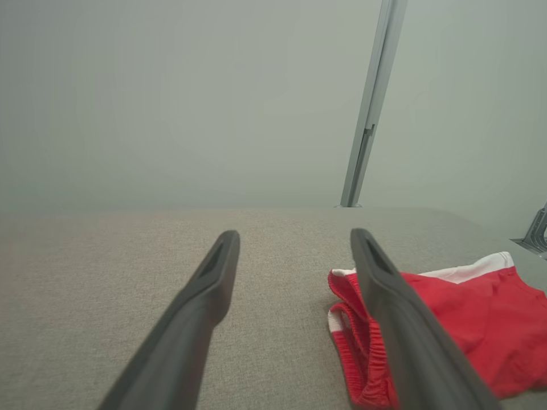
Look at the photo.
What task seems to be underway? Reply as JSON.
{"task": "picking up or folding a cloth item"}
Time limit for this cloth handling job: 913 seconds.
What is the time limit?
913 seconds
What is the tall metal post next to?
The tall metal post stands next to the pale wall, behind the flat grey-beige surface.
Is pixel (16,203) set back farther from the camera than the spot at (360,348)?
Yes
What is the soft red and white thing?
A piece of fabric, possibly clothing
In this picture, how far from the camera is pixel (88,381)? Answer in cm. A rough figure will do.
20
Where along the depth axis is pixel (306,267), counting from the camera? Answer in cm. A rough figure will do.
34
